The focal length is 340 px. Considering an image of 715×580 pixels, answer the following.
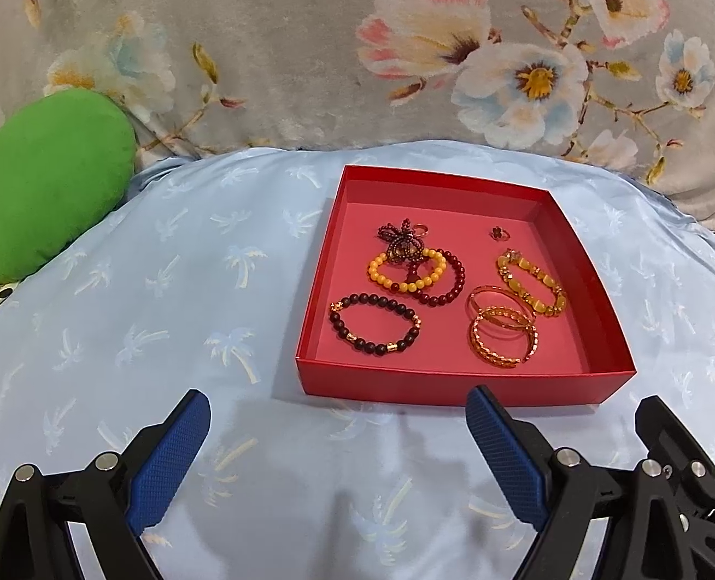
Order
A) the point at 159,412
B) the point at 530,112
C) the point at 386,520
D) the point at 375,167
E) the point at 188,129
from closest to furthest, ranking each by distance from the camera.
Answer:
the point at 386,520 < the point at 159,412 < the point at 375,167 < the point at 530,112 < the point at 188,129

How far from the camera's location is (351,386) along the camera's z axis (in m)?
0.201

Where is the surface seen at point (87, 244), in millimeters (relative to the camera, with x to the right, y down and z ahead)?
(-339, -59, 321)

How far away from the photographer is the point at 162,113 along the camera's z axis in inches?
16.53

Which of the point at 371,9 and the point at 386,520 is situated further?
the point at 371,9

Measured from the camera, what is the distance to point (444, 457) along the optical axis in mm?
189

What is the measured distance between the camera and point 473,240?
0.339 metres

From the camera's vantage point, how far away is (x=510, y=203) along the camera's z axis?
0.352 metres

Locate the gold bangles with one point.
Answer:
[502, 327]

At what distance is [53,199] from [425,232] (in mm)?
477

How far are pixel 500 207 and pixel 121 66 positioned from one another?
0.581 metres

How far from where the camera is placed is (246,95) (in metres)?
0.412

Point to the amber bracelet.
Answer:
[535,283]

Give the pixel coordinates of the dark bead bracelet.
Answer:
(375,323)

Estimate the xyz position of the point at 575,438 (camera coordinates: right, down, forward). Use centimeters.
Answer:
(16.2, 10.7, 19.1)

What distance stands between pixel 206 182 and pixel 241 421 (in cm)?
31.8

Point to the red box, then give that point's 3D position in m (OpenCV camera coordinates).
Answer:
(466, 379), at (0.064, 0.051, 0.183)

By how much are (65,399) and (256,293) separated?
0.199 metres

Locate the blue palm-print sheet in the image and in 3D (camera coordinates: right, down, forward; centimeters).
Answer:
[144, 321], at (-18.5, 2.7, 25.0)

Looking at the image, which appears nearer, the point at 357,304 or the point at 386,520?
the point at 386,520

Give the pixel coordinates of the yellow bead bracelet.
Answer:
(406, 271)

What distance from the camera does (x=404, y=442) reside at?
19.6 cm

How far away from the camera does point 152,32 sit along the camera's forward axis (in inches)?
11.74
